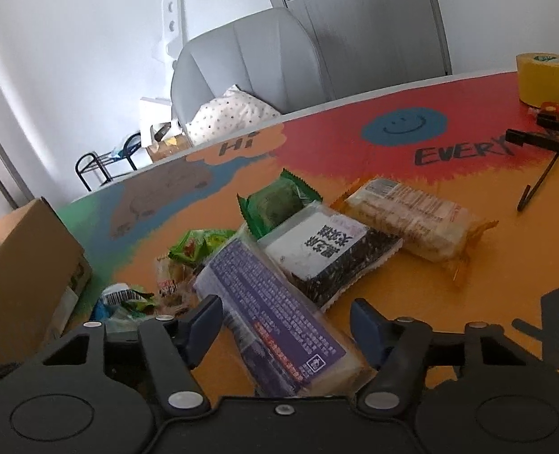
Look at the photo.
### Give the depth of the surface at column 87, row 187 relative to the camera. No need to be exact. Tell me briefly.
About 7 ft from the camera.

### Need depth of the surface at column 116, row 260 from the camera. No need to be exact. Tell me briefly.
About 1 ft from the camera.

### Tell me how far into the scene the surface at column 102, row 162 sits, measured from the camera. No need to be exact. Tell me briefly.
7 ft or so.

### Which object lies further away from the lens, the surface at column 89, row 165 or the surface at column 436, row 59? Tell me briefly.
The more distant is the surface at column 89, row 165.

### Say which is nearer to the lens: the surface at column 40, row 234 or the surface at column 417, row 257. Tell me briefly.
Looks like the surface at column 417, row 257.

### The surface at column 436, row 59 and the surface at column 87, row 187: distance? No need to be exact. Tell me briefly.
The distance is about 8 ft.

